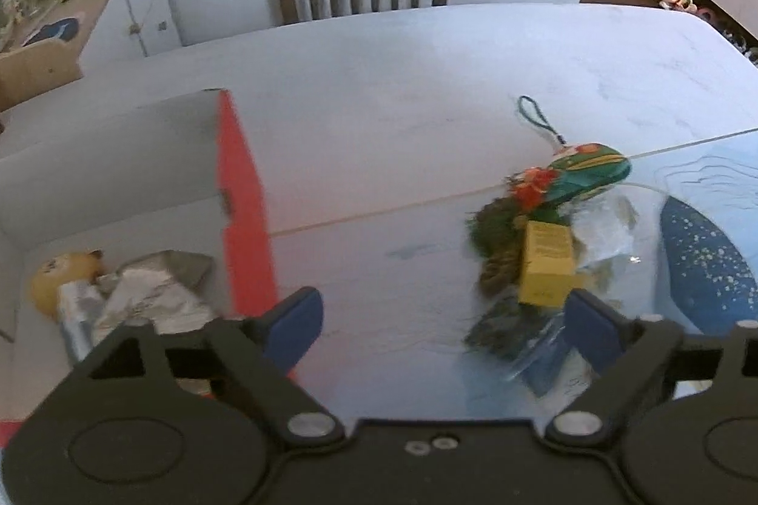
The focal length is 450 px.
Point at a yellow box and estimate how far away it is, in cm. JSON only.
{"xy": [548, 277], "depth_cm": 26.9}
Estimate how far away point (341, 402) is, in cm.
27.0
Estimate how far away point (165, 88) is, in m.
0.448
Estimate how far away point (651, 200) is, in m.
0.395
